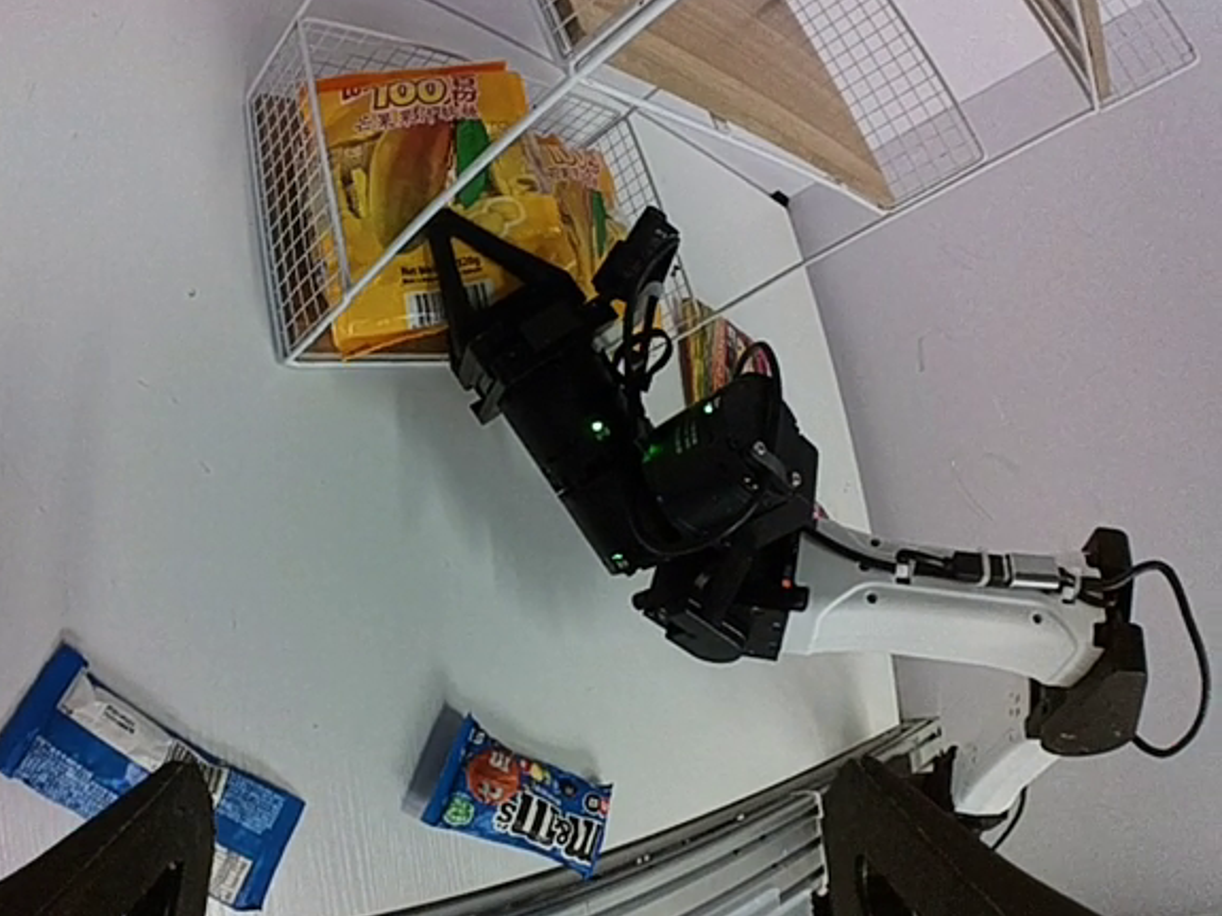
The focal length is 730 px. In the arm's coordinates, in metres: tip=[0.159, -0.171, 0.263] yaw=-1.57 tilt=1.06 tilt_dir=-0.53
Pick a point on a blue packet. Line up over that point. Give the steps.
Blue packet: at (506, 798)
Going straight down, the gripper lands at: (138, 737)
Error right in the image ≈ 0.194 m
Error up in the image ≈ -0.022 m
Image right, in the arm's axes = (cos(yaw), sin(yaw)) = (cos(-1.57), sin(-1.57)) = (0.001, -1.000)
Image up, in the arm's axes = (-sin(yaw), cos(yaw)) = (1.000, 0.001)
Move = error right × image right + error up × image up = 0.194 × (0.001, -1.000) + (-0.022) × (1.000, 0.001) = (-0.022, -0.194) m
New position = tip + move = (0.159, -0.171) + (-0.022, -0.194) = (0.137, -0.365) m
Length of the move = √((-0.022)² + (-0.194)²) = 0.195 m
Lined up already (within 0.02 m)? 0.195 ≥ 0.02, so no
